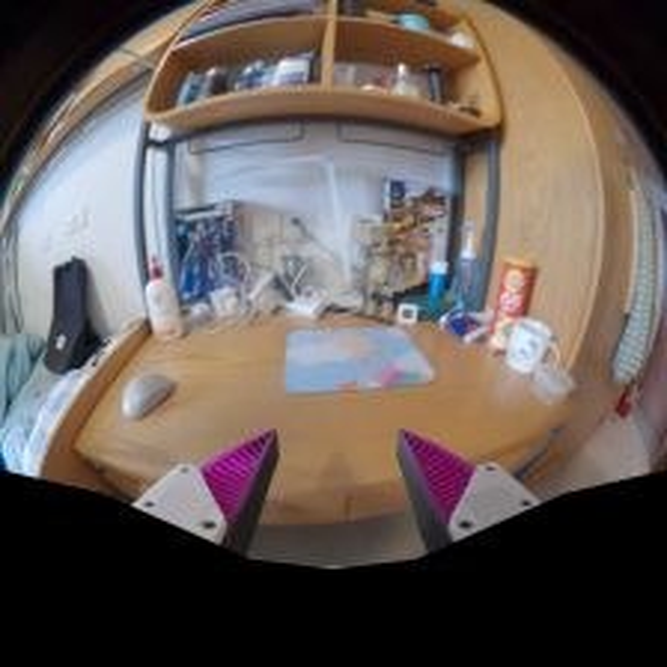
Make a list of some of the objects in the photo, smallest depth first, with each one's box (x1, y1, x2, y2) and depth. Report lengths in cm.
silver computer mouse: [122, 375, 176, 420], 32.2 cm
white mug: [506, 319, 560, 375], 39.9 cm
red chip canister: [488, 256, 533, 351], 42.7 cm
blue mouse pad: [283, 328, 438, 393], 48.7 cm
white pump bottle: [146, 256, 185, 339], 50.7 cm
blue bottle: [456, 223, 476, 313], 61.8 cm

